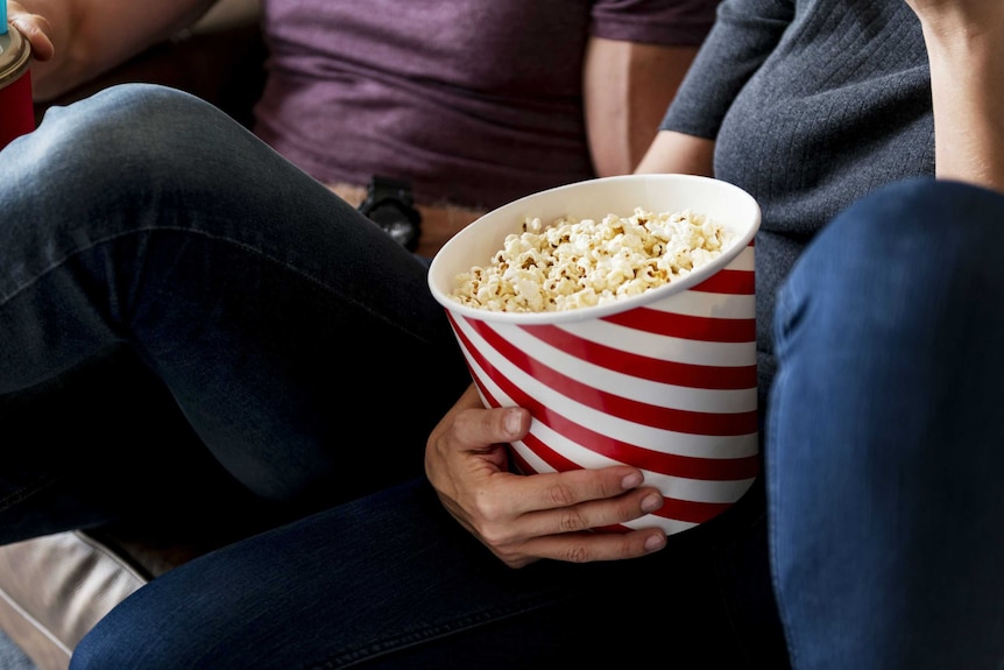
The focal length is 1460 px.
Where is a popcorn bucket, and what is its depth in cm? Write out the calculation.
Position in the image: (628, 353)
Edges: (502, 206), (743, 489)
Size in pixels = √((743 - 502)² + (489 - 206)²) = 372 px
Real size ≈ 22.0 cm
Depth = focal length × real size / size in pixels = 1460 × 22.0 / 372 = 86.3 cm
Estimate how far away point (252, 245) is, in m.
0.98
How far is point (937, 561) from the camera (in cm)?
74.0
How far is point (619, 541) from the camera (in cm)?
91.2
